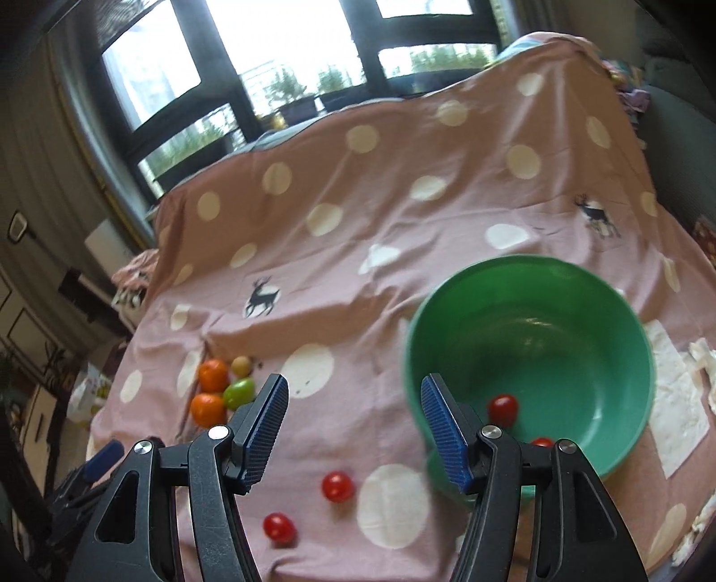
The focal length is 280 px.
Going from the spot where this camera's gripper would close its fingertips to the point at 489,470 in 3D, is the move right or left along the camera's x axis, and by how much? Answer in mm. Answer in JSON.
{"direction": "right", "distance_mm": 34}

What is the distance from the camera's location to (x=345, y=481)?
193mm

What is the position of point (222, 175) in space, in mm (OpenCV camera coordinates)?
(-312, -307, 534)

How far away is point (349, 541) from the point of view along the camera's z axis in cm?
16.3

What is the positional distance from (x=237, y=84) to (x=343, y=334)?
115.4 centimetres

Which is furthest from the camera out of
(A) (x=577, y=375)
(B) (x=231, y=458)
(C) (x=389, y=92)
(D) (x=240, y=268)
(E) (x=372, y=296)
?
(C) (x=389, y=92)

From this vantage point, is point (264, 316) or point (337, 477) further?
point (264, 316)

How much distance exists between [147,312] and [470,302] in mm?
698

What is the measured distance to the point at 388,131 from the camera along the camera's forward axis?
0.482m

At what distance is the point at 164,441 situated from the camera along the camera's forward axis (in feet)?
0.924

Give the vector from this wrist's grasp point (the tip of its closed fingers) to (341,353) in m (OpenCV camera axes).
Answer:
(-0.019, 0.016, 0.181)

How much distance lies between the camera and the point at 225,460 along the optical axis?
0.064 m

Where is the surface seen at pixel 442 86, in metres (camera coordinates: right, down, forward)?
(0.397, -1.023, 0.925)

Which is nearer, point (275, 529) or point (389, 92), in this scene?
point (275, 529)

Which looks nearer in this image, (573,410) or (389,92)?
(573,410)

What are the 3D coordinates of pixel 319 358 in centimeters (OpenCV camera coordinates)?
(-4.4, 5.9, 31.7)

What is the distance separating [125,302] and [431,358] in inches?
32.54

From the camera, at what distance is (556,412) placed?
0.601ft

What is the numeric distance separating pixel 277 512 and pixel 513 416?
0.217 metres

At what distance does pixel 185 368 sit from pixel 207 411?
0.118 meters

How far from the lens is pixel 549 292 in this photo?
223mm

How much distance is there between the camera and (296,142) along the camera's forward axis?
1.664 ft

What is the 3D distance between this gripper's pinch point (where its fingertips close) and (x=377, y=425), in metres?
0.113

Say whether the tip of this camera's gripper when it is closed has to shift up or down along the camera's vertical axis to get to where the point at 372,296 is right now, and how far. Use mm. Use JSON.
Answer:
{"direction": "up", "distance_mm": 49}

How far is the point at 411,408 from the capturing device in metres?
0.163

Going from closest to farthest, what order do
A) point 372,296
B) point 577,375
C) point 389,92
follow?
point 577,375, point 372,296, point 389,92

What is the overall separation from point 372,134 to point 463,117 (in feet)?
0.631
